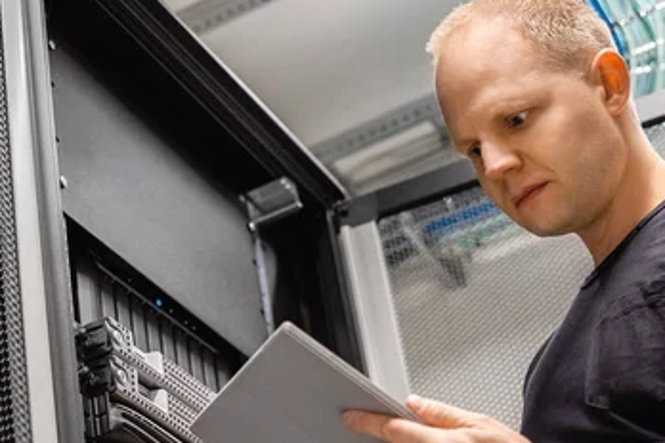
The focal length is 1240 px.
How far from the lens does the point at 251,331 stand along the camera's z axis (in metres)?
1.71

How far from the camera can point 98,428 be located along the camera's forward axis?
3.99 ft

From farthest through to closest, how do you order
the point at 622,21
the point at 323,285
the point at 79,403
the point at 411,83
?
the point at 411,83 → the point at 622,21 → the point at 323,285 → the point at 79,403

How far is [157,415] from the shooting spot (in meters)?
1.28

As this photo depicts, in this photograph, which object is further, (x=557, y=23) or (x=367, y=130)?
(x=367, y=130)

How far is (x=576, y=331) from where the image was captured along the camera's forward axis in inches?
45.2

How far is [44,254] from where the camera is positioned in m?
1.12

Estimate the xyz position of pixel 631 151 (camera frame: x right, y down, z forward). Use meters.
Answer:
(0.30, -0.07, 1.23)

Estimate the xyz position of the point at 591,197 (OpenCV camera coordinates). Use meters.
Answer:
(0.25, -0.02, 1.20)

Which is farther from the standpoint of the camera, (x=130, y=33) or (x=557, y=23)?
(x=130, y=33)

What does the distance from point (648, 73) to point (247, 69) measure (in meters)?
0.94

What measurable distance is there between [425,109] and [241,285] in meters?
1.44

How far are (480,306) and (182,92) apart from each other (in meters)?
0.50

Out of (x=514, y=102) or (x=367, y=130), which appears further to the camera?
(x=367, y=130)

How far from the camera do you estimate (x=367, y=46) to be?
2921 millimetres

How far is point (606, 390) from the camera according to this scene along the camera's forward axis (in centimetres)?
104

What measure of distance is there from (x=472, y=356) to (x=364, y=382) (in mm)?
841

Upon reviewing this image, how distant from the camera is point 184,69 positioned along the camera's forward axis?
1.64 metres

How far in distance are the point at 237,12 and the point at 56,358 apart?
174 cm

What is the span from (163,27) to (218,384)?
465 mm

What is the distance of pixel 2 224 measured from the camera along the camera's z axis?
1.08 m

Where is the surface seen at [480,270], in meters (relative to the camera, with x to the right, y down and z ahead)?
(0.21, 0.07, 1.76)

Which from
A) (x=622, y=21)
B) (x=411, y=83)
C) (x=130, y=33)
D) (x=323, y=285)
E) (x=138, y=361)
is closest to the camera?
(x=138, y=361)
